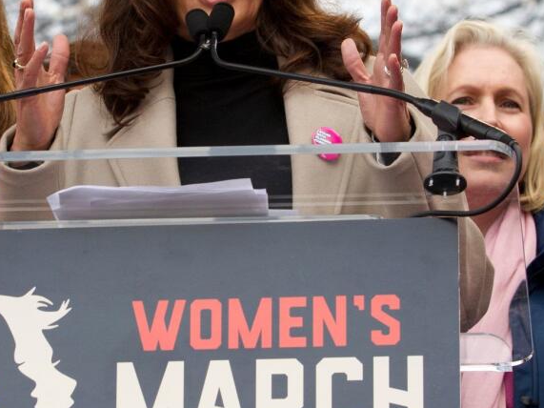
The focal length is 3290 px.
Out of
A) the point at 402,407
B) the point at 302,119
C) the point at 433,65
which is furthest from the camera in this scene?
the point at 433,65

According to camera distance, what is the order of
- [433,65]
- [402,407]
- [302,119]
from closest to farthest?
[402,407]
[302,119]
[433,65]

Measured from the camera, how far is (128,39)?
766cm

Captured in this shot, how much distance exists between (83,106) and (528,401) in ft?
4.09

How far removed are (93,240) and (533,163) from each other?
3922 mm

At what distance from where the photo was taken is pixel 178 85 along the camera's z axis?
745cm

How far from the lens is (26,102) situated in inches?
243

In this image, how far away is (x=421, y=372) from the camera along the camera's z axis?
15.4ft

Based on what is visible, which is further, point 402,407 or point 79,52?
point 79,52

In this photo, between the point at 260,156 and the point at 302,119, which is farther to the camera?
the point at 302,119

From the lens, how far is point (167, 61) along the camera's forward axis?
25.1ft

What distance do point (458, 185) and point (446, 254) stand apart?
0.57ft

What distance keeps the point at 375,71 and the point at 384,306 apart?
1.36 metres

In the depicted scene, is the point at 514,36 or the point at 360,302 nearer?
the point at 360,302

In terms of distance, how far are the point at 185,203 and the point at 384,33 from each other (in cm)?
124

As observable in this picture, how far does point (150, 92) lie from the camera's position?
7.25 m

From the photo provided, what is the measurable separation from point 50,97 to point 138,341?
5.40ft

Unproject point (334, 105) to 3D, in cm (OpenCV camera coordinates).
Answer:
(13, -21, 699)

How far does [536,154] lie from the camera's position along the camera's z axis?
28.6 feet

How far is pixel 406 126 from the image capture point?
5.94 meters

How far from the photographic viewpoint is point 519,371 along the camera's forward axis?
7.61 meters

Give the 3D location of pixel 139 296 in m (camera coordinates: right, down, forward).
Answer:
(-0.19, 0.13, 4.75)

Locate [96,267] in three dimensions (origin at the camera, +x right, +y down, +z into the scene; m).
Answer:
(-0.25, 0.09, 4.78)
